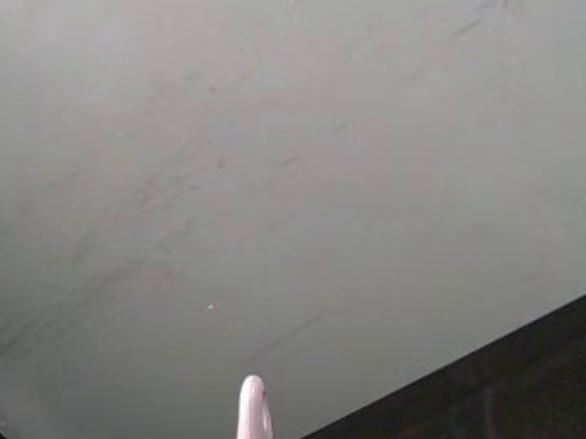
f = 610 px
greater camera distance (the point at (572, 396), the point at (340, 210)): point at (340, 210)
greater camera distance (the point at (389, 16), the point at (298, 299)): point at (298, 299)
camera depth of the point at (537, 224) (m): 0.709
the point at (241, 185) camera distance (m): 0.718
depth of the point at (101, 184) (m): 0.731
